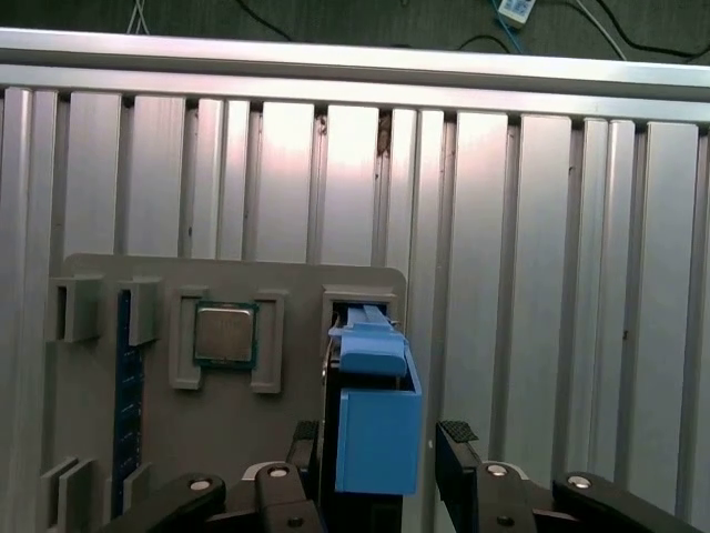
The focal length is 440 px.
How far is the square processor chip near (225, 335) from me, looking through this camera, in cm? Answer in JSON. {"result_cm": 25.1}
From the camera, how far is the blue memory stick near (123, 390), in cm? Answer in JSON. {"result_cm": 24.2}
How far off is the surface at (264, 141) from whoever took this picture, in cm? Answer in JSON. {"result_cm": 27.2}
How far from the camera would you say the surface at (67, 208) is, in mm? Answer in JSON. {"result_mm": 271}
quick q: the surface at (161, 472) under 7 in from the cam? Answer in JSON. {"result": false}
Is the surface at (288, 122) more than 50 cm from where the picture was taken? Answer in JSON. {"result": false}
